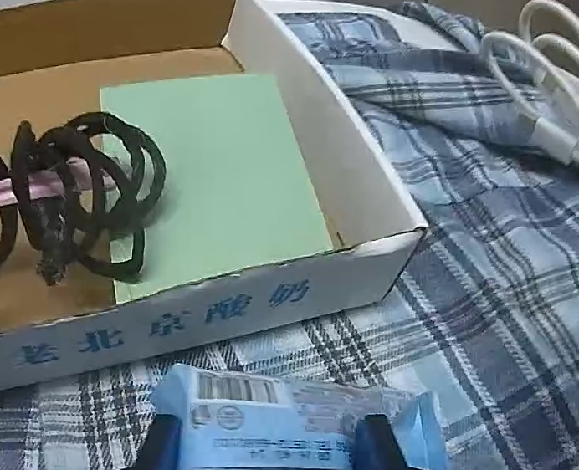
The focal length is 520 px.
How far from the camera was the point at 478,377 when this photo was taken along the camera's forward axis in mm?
174

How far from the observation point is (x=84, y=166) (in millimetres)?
144

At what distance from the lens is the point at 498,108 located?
0.871 feet

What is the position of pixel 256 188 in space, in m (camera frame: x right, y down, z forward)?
(-0.011, -0.016, 0.173)

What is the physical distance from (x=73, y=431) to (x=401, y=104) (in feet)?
0.755

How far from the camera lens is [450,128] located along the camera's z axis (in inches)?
10.87

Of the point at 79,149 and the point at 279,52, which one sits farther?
the point at 279,52

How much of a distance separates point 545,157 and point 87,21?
26.3 cm

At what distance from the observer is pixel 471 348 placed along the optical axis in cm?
18.2

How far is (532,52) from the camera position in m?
0.139

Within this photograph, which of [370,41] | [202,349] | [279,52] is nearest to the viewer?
[202,349]

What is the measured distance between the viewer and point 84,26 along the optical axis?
9.43 inches

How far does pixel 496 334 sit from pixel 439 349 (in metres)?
0.025

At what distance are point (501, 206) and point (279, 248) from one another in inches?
5.21

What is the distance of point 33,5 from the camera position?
0.219 metres

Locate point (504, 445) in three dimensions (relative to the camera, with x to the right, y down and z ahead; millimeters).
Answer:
(76, 71, 156)

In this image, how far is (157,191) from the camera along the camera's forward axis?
152 mm

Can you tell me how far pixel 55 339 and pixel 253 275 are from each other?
0.055 m

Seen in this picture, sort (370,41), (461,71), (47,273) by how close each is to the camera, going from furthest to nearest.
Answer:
1. (370,41)
2. (461,71)
3. (47,273)

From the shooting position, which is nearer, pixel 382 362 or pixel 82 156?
pixel 82 156

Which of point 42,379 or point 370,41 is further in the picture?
point 370,41

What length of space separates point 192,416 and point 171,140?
104mm

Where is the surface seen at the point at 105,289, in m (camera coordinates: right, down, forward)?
(-0.063, 0.018, 0.167)
